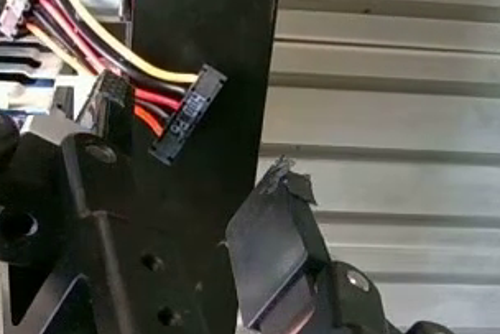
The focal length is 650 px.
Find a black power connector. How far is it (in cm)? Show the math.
Location: (193, 112)
Edge pixels: (158, 160), (216, 70)
Size in the image = √((216 - 158)² + (160 - 70)²) = 107 px
Actual size ≈ 2.5 cm
Distance = focal length · actual size / size in the image = 650 · 2.5 / 107 = 15.2 cm
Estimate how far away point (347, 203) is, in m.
0.38
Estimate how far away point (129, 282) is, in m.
0.08
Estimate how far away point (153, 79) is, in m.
0.15
